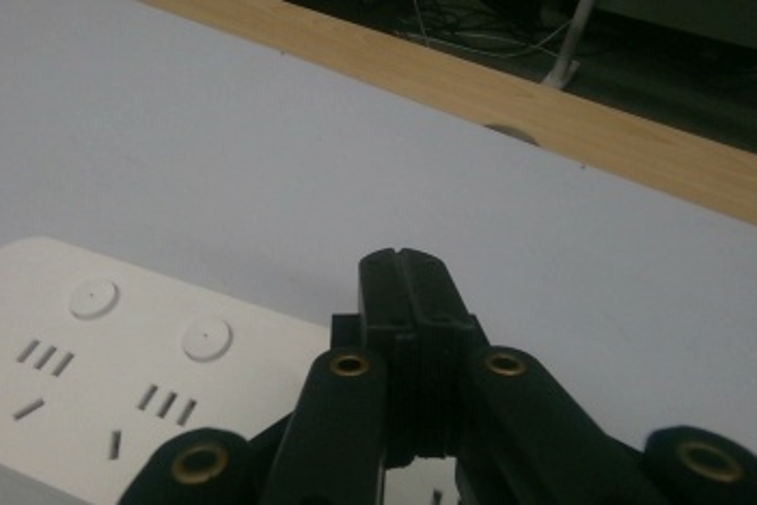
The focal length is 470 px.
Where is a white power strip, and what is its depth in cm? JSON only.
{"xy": [76, 357], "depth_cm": 13.8}
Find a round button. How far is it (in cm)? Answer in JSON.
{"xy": [93, 296], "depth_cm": 15.0}
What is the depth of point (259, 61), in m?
0.303
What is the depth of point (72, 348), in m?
0.140
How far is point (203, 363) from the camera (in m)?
0.139
